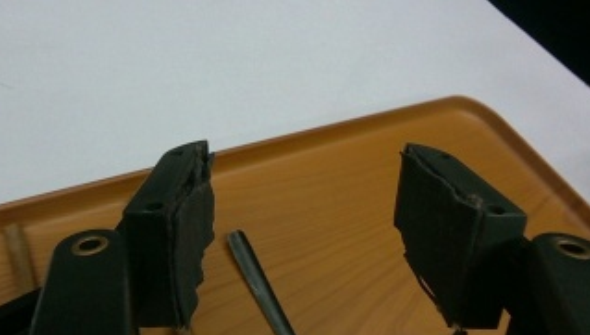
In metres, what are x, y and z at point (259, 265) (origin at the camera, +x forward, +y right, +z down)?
(0.192, -0.017, 0.047)

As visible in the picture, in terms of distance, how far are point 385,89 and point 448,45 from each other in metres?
0.134

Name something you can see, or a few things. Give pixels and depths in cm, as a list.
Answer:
- tray (339, 169): 25.2 cm
- spoon handle (265, 300): 18.3 cm

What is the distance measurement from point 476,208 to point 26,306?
7.9 centimetres

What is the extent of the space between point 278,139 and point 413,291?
0.110m

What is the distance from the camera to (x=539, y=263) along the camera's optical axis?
0.068m

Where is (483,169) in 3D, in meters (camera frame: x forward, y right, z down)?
(0.304, 0.138, 0.001)

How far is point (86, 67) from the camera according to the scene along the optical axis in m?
0.233

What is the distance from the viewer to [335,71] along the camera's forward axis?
12.58 inches

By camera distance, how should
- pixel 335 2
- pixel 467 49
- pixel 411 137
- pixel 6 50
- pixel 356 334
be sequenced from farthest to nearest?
pixel 467 49, pixel 335 2, pixel 411 137, pixel 6 50, pixel 356 334

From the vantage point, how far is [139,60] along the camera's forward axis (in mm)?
252

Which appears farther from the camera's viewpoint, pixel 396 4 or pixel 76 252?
pixel 396 4

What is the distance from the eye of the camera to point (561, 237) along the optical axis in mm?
73

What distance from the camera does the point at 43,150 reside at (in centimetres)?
19.1

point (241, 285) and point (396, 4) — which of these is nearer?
point (241, 285)

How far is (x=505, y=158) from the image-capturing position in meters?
0.324

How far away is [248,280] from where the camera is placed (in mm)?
186

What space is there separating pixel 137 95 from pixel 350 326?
0.570 feet
